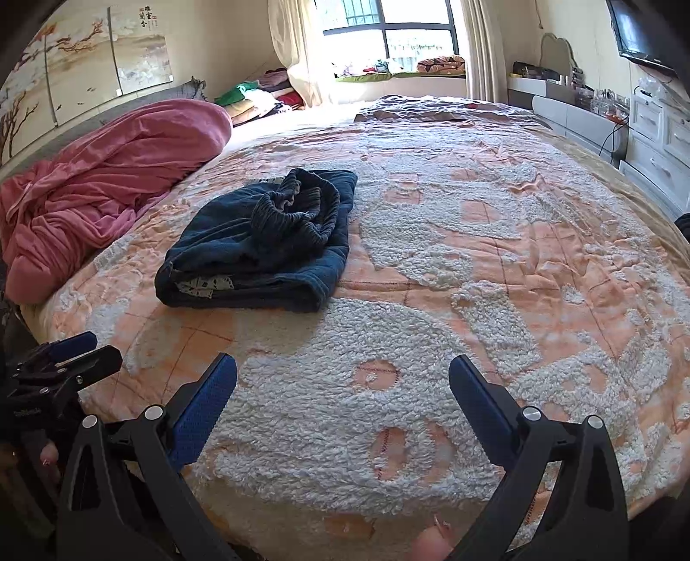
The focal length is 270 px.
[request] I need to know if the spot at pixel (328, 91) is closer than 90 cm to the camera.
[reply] no
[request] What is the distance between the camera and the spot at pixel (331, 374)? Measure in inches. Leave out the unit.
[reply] 5.9
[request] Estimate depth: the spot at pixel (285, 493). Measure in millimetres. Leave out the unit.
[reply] 101
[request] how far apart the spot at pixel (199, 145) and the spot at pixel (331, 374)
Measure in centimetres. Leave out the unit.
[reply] 95.3
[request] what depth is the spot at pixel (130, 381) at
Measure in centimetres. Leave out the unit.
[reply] 16.5
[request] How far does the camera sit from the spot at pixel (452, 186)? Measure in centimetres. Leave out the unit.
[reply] 32.0
